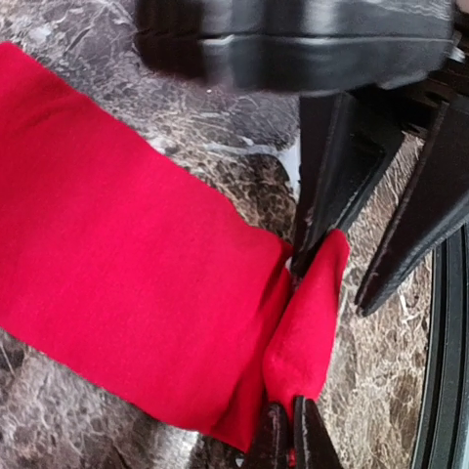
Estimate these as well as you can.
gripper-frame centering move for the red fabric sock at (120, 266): Left: 5.1cm and up: 3.8cm.
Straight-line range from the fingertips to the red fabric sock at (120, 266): 6.6cm.
